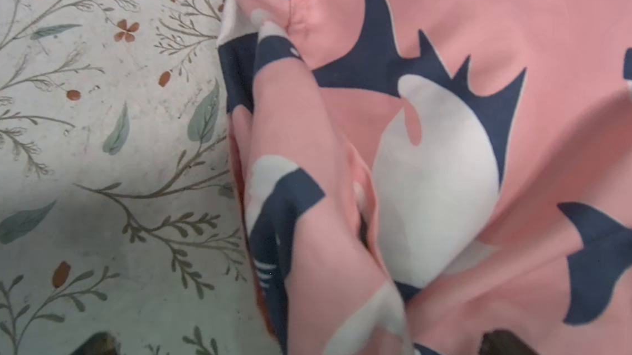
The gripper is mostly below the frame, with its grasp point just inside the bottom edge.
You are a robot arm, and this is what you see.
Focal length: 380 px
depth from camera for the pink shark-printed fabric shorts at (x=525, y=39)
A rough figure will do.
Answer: Approximately 5 inches
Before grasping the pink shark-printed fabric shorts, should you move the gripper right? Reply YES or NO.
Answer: YES
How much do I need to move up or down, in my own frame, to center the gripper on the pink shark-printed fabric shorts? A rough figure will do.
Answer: Up: 2 inches
